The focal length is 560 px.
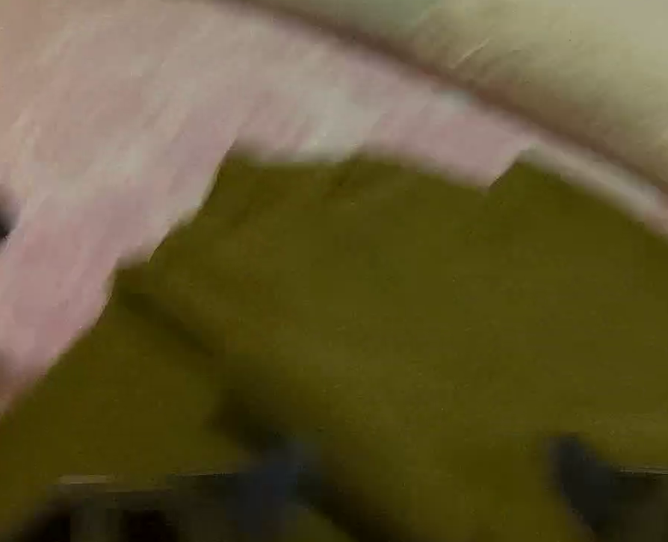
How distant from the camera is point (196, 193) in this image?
38.3 cm

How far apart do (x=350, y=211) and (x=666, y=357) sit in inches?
8.89

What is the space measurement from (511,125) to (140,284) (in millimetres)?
341

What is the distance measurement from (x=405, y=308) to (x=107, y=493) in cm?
23.8

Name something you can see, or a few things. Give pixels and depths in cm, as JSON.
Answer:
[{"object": "cream pillow", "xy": [653, 90], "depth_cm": 42.0}, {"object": "olive garment", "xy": [429, 314], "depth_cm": 30.1}]

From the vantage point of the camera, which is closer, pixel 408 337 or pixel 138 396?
pixel 138 396

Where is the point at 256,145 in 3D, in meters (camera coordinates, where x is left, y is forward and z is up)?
(0.063, 0.434, 0.098)

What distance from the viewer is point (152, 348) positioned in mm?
283

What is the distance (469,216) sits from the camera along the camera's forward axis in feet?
1.239

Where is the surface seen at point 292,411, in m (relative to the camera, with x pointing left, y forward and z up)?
(0.021, 0.259, -0.066)

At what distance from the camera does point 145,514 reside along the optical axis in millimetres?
84

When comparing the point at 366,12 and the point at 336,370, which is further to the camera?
the point at 366,12

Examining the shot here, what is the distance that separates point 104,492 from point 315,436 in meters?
0.170

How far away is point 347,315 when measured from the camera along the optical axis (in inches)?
12.10

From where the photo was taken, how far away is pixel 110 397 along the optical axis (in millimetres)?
244

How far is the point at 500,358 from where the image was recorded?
26.9cm

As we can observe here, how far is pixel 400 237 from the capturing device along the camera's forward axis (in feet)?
1.166

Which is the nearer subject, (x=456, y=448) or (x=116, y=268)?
(x=456, y=448)
